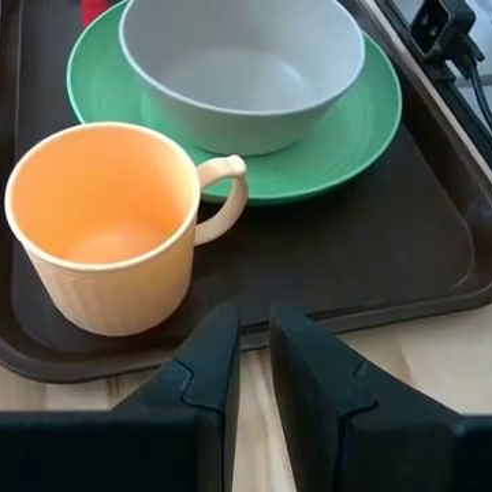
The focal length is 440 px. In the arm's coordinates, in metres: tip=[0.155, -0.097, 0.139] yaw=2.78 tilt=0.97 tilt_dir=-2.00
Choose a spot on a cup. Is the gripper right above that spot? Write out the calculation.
Cup: pixel (107, 224)
Where the gripper would land: (211, 449)
Gap right in the image ≈ -0.066 m
Gap up in the image ≈ 0.115 m
Image right, in the arm's axes = (cos(yaw), sin(yaw)) = (cos(2.78), sin(2.78)) = (-0.935, 0.354)
Image up, in the arm's axes = (-sin(yaw), cos(yaw)) = (-0.354, -0.935)
Move = gap right × image right + gap up × image up = -0.066 × (-0.935, 0.354) + 0.115 × (-0.354, -0.935) = (0.021, -0.131) m
Target = tip + move = (0.155, -0.097) + (0.021, -0.131) = (0.176, -0.228) m
Length of the move = √(0.021² + (-0.131)²) = 0.133 m
Lined up (within 0.02 m)? 0.133 ≥ 0.02, so no
